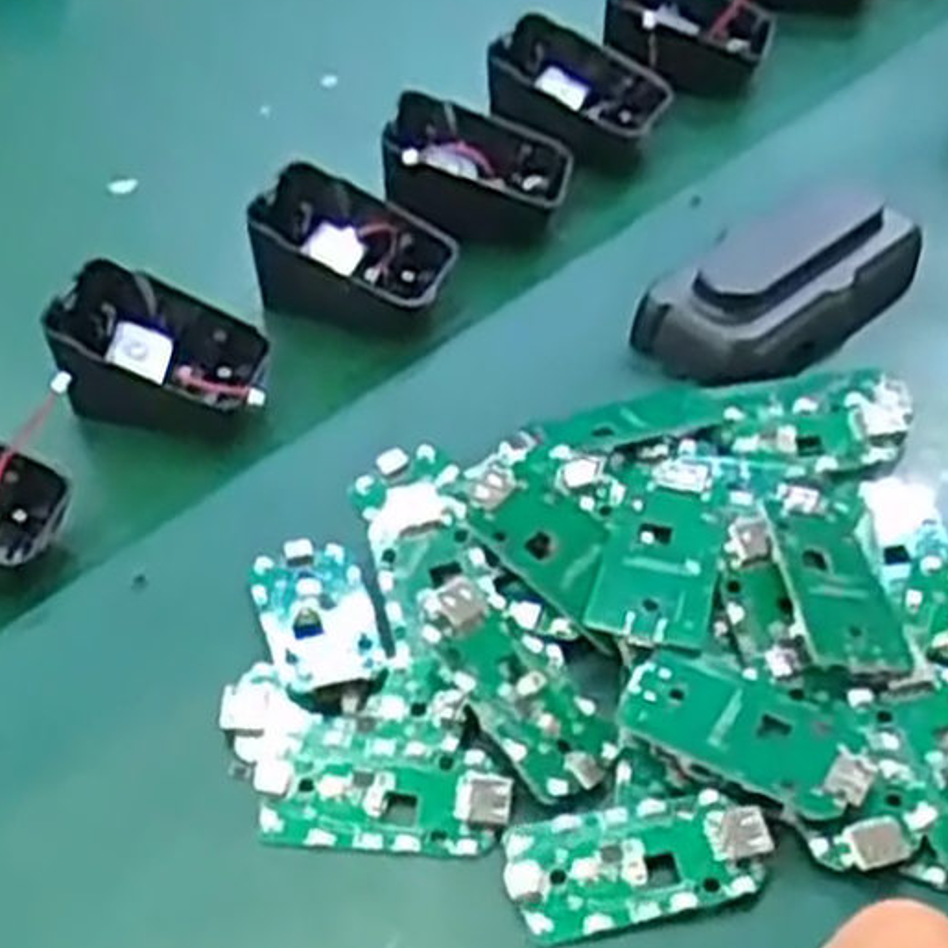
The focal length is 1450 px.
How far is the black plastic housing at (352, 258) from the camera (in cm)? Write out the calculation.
Edges: (246, 213), (438, 302)
Actual span: about 7.4 cm
Span in pixels = sqrt((438 - 246)^2 + (302 - 213)^2) = 212 px
Depth = focal length * actual span / span in pixels = 1450 * 7.4 / 212 = 50.6 cm
